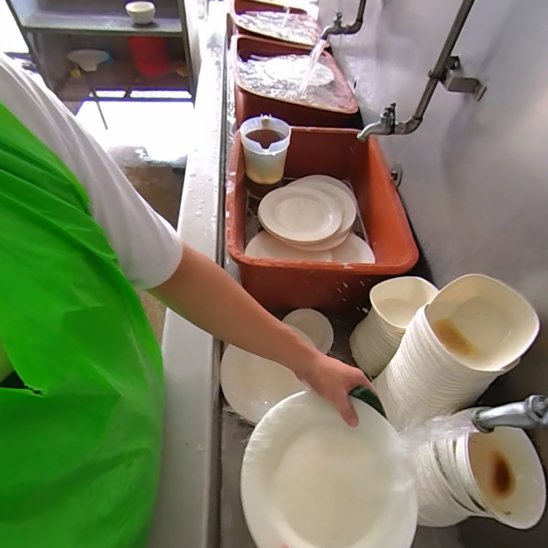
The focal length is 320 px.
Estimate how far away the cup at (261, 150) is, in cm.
97.0
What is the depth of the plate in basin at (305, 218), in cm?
95.1
